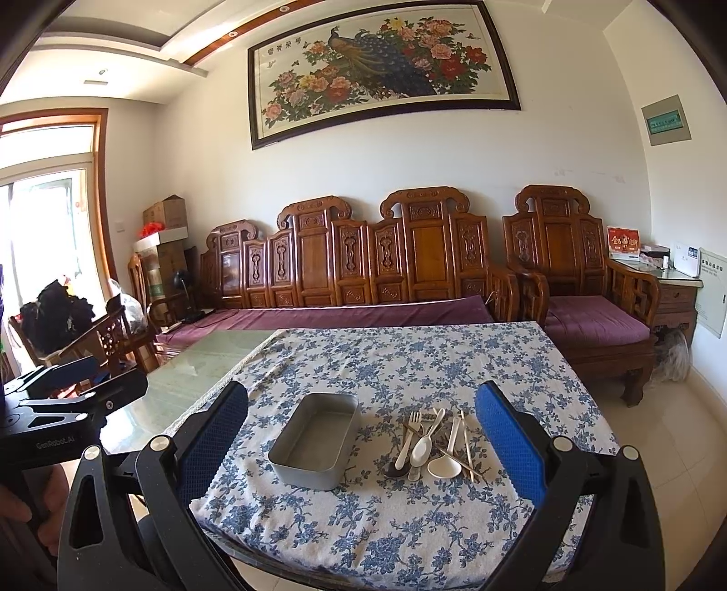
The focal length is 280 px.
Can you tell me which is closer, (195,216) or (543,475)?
(543,475)

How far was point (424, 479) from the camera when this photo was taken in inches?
15.11

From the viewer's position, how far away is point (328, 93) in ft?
4.703

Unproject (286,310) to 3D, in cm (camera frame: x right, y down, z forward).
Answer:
(-47.6, 2.4, 172.5)

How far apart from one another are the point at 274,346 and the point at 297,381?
255 millimetres

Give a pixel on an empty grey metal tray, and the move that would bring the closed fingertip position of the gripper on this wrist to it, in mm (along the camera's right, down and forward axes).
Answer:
(316, 447), offset (-88, 232, 356)

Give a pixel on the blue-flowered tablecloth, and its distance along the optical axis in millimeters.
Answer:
(409, 364), 742 millimeters

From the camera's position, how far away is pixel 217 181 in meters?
1.844

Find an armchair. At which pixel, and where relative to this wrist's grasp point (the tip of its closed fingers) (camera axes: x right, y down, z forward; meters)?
(586,291), offset (1.333, -0.127, 1.134)

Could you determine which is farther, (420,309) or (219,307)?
(219,307)

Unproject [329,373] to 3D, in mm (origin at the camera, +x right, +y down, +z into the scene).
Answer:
(-89, 182, 752)

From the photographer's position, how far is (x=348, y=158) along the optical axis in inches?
62.16

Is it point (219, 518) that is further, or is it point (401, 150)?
point (401, 150)

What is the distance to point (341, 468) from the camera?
1.326 feet

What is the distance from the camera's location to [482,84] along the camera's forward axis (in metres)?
1.181

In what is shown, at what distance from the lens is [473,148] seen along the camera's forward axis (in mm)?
1366

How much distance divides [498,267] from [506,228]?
15.30 inches

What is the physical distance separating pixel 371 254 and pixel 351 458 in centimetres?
132.7

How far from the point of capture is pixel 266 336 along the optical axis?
3.506ft

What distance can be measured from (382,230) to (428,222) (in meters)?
0.276
